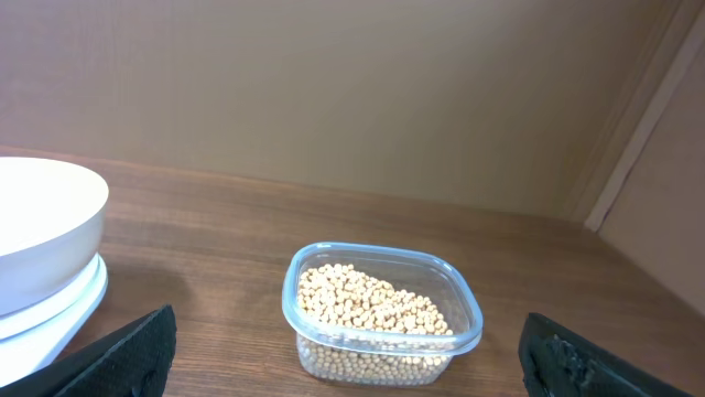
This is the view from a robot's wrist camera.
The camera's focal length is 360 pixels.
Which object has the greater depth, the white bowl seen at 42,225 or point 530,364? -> The white bowl seen at 42,225.
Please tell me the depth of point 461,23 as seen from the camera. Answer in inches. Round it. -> 21 in.
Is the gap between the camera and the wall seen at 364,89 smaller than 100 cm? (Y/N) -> Y.
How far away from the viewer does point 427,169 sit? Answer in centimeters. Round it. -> 64 cm.
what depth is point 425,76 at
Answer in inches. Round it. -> 22 in.
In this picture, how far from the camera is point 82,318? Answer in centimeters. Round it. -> 28 cm.
